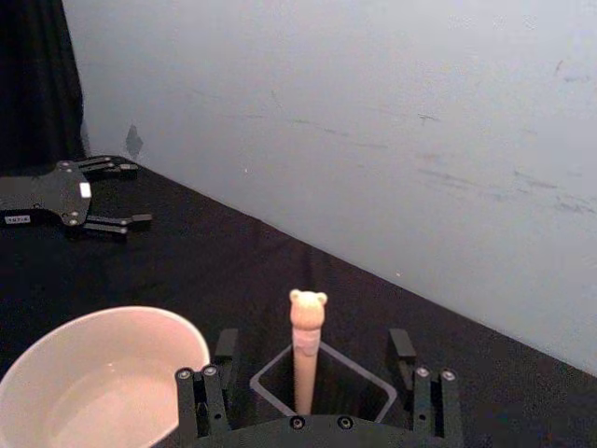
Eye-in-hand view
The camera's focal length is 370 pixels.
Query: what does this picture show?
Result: a robot gripper over a black surface, with a light-coloured stick topped by a bear-shaped head standing in a dark holder next to a white bowl.
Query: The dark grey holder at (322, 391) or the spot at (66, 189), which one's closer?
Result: The dark grey holder at (322, 391).
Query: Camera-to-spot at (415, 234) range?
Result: 465mm.
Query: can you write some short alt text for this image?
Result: a bear-topped stick in a dark container beside a white bowl, seen from a robot's gripper.
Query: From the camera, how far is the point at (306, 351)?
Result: 202mm.
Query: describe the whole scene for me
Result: a black gripper reaches in from the bottom edge over a surface covered in black cloth, where a pale stick with a bear-like top stands in a dark square container. a white bowl sits at the lower left, and another black robot gripper is visible further back on the left. behind it all is a pale grey-blue wall with some scuff marks.
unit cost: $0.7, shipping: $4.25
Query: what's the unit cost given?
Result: the unit cost is $0.7.
